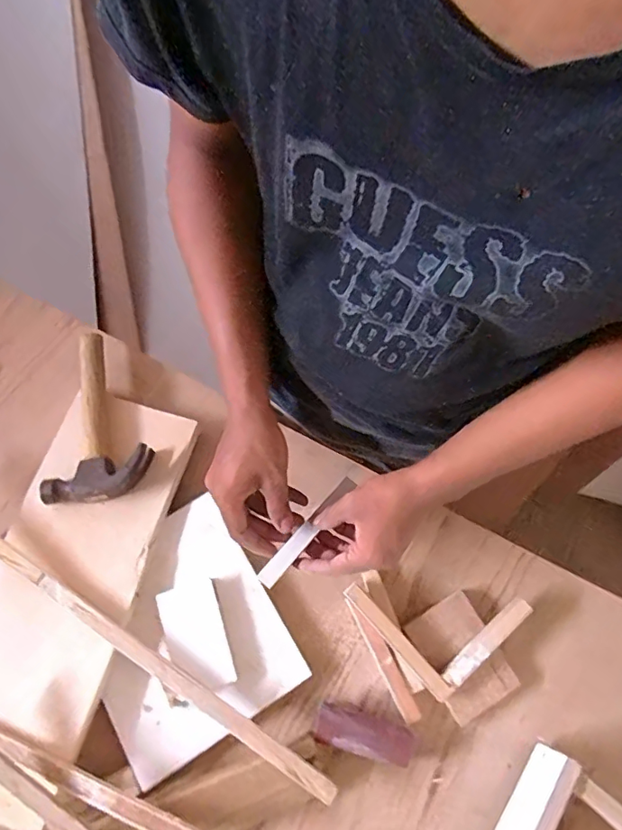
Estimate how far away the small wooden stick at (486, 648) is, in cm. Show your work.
Opposite edges: (526, 602), (446, 682)
True size ~ 12.5 cm
Apparent size = sqrt((526 - 446)**2 + (682 - 602)**2) = 113 px
Focal length ~ 510 px
Depth = focal length * true size / apparent size = 510 * 12.5 / 113 = 56.4 cm
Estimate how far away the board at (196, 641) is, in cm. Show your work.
Opposite edges: (188, 582), (215, 691)
True size ~ 12.3 cm
Apparent size = sqrt((215 - 188)**2 + (691 - 582)**2) = 112 px
Depth = focal length * true size / apparent size = 510 * 12.3 / 112 = 56.0 cm
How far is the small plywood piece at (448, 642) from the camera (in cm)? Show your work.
Opposite edges: (413, 691), (531, 609)
True size ~ 16.1 cm
Apparent size = sqrt((531 - 413)**2 + (691 - 609)**2) = 144 px
Depth = focal length * true size / apparent size = 510 * 16.1 / 144 = 57.0 cm
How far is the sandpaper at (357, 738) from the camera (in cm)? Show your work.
Opposite edges: (315, 716), (413, 752)
True size ~ 11.2 cm
Apparent size = sqrt((413 - 315)**2 + (752 - 716)**2) = 104 px
Depth = focal length * true size / apparent size = 510 * 11.2 / 104 = 54.9 cm
